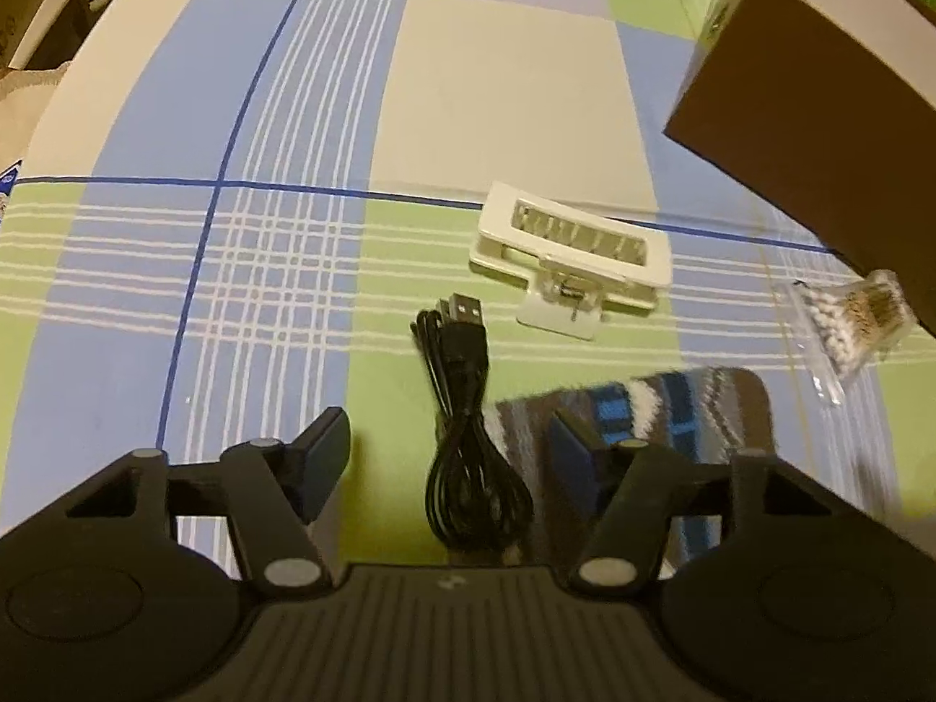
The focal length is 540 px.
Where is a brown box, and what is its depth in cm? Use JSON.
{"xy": [828, 91], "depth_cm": 20.5}
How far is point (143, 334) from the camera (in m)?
0.20
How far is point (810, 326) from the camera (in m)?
0.25
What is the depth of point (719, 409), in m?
0.19
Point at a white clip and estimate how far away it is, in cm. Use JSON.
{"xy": [579, 261], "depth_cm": 21.1}
